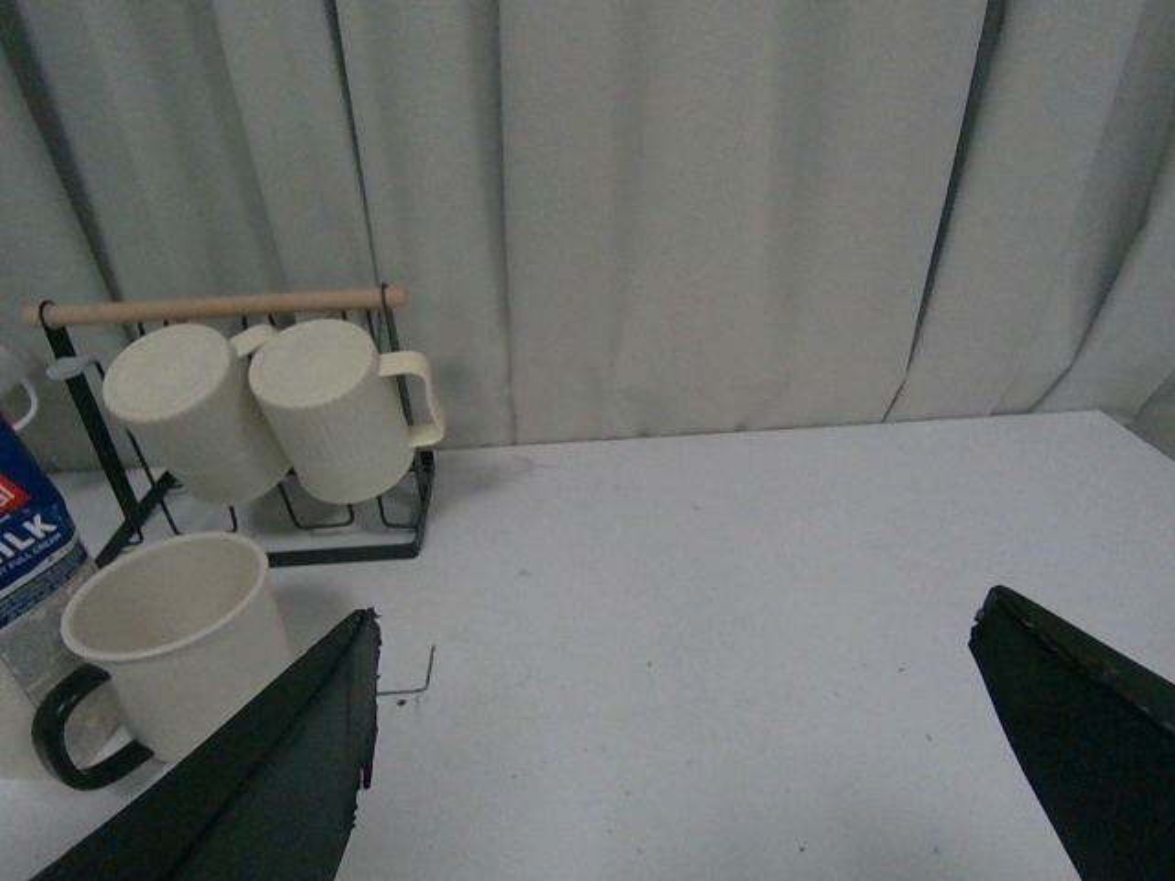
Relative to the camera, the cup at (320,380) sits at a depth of 42.8 cm.
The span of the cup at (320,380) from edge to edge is 10.0 cm.
